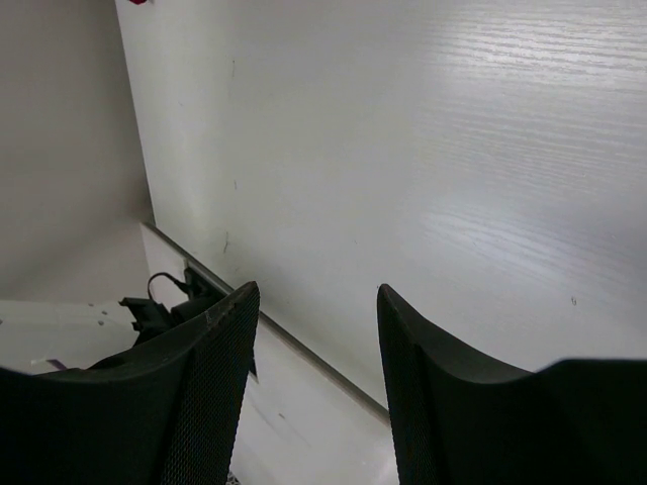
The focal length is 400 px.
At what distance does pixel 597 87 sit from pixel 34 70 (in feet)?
2.397

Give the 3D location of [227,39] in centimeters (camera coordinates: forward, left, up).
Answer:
(40.4, 10.7, 20.5)

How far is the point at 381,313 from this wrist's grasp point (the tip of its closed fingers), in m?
0.027

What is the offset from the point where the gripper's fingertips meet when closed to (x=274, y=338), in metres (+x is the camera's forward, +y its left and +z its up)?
(0.361, 0.069, -0.109)

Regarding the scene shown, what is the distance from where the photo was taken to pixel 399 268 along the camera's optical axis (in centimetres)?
32.4

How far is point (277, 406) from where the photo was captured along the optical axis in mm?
571

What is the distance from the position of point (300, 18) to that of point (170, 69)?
27.6cm

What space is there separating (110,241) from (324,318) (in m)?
0.543

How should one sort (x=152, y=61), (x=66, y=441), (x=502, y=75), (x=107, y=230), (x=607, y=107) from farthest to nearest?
(x=107, y=230)
(x=152, y=61)
(x=502, y=75)
(x=607, y=107)
(x=66, y=441)

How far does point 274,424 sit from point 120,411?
1.990 feet

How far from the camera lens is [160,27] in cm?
50.6

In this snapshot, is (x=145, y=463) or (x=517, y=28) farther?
(x=517, y=28)

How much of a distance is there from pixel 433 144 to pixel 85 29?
63.6 cm

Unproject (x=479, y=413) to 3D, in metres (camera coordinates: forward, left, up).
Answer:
(0.048, -0.018, -0.021)

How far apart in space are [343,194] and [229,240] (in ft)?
0.806

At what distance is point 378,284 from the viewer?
348 millimetres

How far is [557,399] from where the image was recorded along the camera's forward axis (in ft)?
0.118

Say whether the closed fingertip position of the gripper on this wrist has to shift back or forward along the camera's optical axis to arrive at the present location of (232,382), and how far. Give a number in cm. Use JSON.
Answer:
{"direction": "back", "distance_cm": 4.0}

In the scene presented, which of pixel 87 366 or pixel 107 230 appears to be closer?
pixel 87 366

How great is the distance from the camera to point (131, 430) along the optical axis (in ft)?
0.188

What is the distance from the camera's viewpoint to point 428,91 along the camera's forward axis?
25.9 centimetres

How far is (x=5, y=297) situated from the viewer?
26.33 inches

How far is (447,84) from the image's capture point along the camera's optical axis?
24.7 cm

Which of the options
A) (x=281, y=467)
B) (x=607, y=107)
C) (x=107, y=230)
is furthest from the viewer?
(x=107, y=230)

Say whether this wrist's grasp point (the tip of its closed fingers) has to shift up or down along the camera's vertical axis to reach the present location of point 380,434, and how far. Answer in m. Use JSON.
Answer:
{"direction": "down", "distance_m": 0.180}

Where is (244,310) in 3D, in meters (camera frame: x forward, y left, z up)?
(0.124, 0.028, -0.022)
